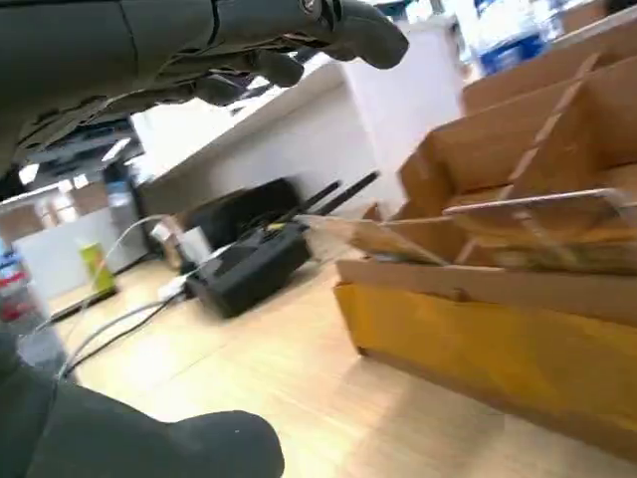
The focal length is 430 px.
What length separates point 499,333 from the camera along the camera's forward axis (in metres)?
0.179

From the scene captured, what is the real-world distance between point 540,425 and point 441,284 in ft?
0.224

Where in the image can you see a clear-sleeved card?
(563, 224)

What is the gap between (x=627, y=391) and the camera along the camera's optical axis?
0.144m

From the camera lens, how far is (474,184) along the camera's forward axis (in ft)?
1.001

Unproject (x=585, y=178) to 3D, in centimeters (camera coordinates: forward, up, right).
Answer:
(23.6, 3.2, 14.0)

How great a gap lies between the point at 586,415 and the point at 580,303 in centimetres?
4.7

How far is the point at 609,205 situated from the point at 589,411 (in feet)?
0.292

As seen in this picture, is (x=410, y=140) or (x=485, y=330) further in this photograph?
(x=410, y=140)

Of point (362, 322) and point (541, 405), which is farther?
point (362, 322)

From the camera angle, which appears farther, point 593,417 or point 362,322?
point 362,322

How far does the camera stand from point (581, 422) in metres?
0.164

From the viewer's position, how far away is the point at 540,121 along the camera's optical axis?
0.258 m

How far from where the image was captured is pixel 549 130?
0.220 metres

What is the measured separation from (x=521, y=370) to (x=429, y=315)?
46mm

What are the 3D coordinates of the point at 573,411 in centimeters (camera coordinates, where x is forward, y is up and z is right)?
(16.5, -6.4, 9.4)

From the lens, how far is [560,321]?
15.4 centimetres

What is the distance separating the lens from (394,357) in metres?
0.252
